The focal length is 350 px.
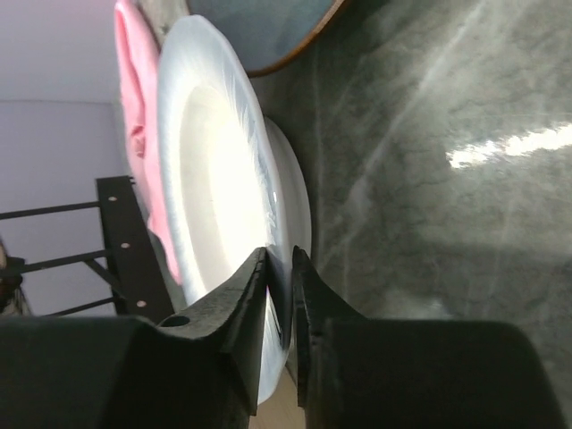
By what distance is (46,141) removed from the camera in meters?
0.743

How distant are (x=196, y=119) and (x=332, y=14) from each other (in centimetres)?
14.5

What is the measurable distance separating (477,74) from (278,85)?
111mm

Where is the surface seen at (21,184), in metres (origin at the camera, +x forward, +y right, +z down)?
(0.718, -0.562, -0.058)

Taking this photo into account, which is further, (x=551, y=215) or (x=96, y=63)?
(x=96, y=63)

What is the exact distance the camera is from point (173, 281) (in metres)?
0.460

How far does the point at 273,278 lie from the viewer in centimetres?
13.5

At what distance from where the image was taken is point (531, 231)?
95 mm

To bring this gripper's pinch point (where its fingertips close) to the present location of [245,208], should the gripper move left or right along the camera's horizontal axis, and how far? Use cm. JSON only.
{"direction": "left", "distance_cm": 2.5}

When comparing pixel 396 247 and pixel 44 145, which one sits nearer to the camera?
pixel 396 247

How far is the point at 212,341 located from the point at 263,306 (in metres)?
0.071

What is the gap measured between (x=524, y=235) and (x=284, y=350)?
89mm

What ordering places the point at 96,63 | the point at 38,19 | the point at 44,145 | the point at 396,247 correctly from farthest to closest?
the point at 44,145, the point at 96,63, the point at 38,19, the point at 396,247

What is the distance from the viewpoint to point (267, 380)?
0.150 metres

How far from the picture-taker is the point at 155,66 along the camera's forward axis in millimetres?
354

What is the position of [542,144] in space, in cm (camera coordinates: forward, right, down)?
(8.9, 6.4, -1.8)

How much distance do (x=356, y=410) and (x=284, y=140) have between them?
161 mm

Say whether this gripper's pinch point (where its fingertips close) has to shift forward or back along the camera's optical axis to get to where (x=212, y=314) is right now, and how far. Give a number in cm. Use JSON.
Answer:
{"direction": "back", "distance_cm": 7.0}

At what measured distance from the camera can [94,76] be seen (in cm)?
64.6

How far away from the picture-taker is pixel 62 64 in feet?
1.918

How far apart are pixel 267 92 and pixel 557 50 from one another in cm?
14.2

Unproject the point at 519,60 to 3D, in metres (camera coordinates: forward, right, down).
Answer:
(0.090, 0.059, -0.039)

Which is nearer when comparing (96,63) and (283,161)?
(283,161)

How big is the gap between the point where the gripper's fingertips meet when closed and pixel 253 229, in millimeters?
73

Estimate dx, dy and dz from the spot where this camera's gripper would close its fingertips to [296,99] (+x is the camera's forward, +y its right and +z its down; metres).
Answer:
(0.027, 0.007, -0.075)

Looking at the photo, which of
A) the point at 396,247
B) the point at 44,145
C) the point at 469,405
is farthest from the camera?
the point at 44,145

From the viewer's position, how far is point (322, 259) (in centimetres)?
18.1
